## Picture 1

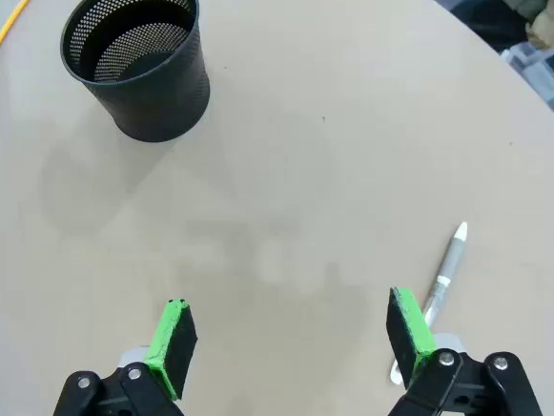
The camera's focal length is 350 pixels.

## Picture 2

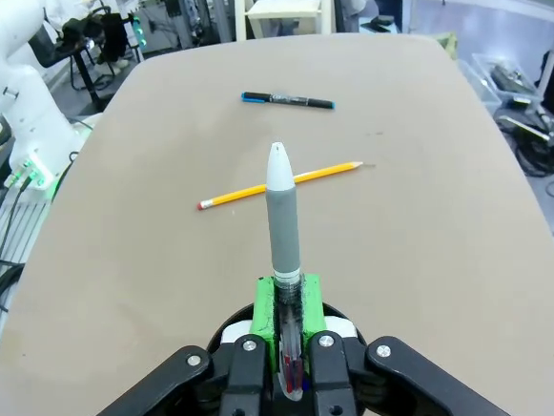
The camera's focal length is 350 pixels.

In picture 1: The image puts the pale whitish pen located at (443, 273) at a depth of 0.261m.
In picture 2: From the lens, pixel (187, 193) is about 0.370m away.
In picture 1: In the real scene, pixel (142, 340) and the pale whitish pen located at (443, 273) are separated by 0.244m, point to point.
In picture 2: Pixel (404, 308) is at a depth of 0.257m.
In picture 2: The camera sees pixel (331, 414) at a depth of 0.071m.
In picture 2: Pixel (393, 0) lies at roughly 1.851m from the camera.
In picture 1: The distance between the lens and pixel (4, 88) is 0.238m.
